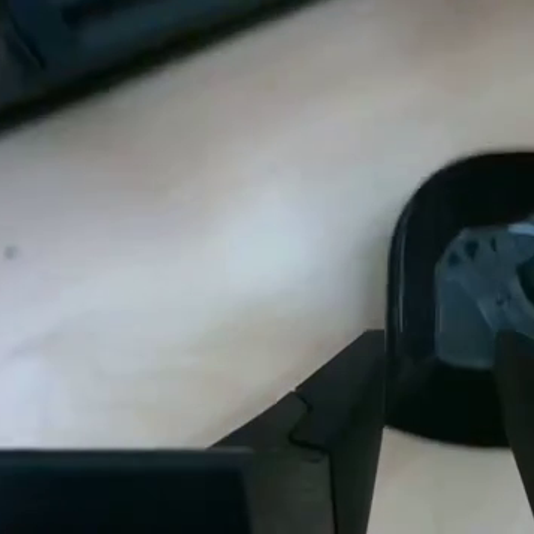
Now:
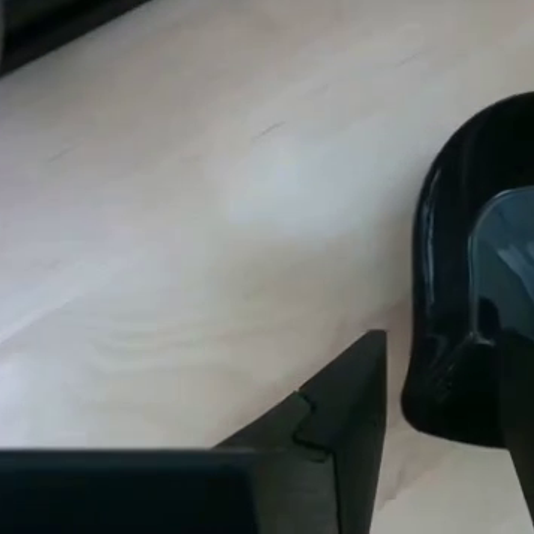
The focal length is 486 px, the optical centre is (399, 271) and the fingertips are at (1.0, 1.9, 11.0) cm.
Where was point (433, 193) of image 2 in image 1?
[403, 229]
